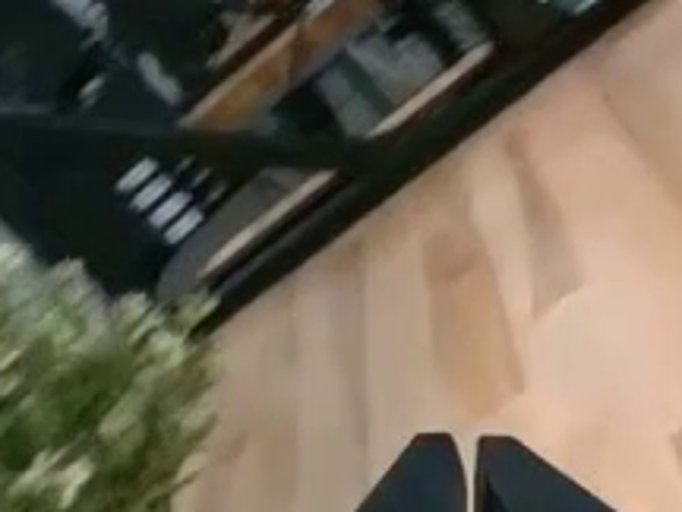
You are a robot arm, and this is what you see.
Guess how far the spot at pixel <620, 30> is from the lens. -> 69.3 cm.
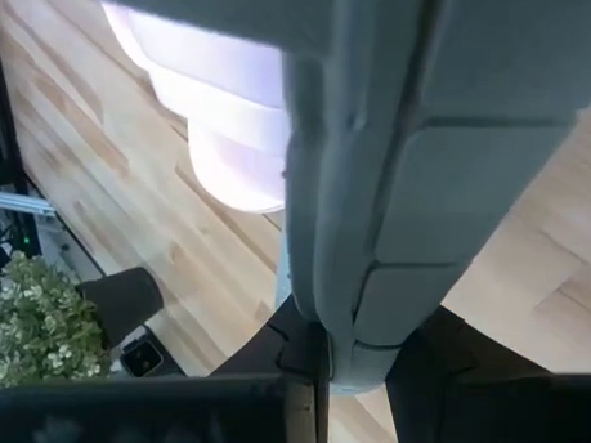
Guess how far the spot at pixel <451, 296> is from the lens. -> 23.6 cm.
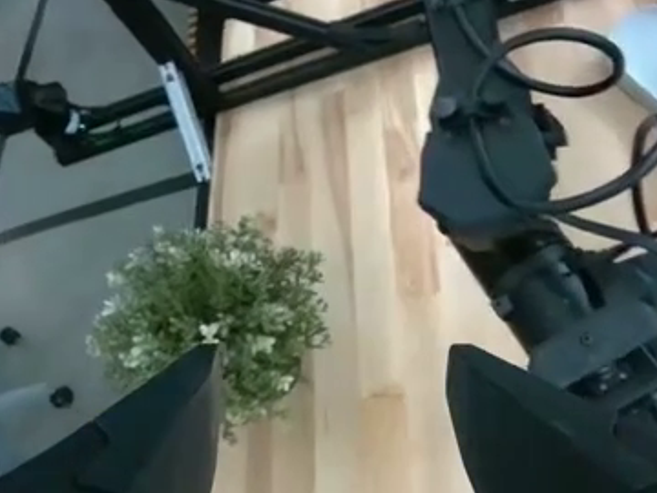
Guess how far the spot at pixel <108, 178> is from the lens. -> 223.9 cm.
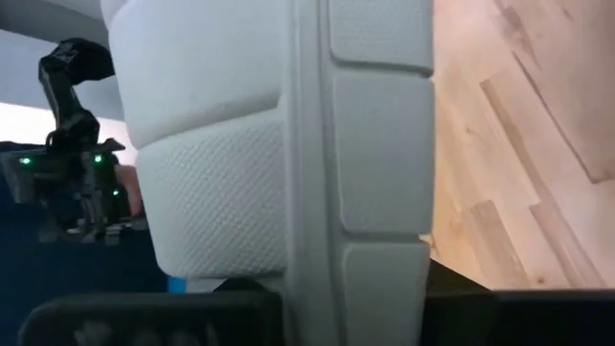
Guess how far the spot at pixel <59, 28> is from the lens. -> 355.6 cm.
